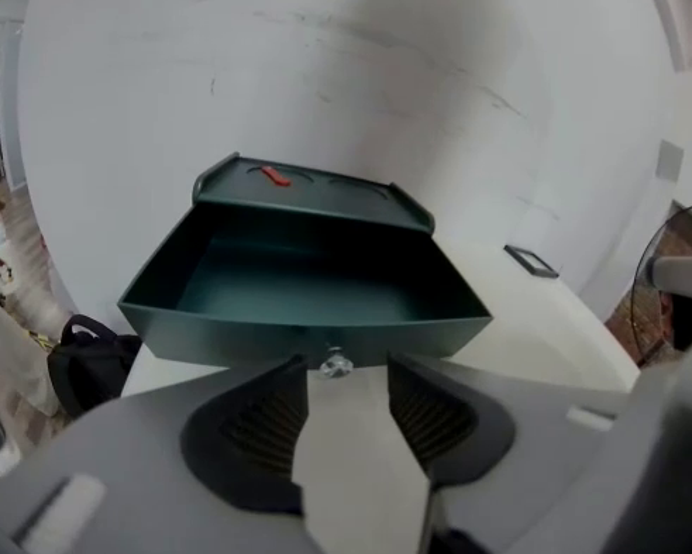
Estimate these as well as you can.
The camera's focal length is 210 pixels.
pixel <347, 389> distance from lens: 13 cm.
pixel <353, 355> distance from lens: 14 cm.
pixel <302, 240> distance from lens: 23 cm.
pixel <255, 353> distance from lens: 13 cm.
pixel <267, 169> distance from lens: 23 cm.
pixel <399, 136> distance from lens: 27 cm.
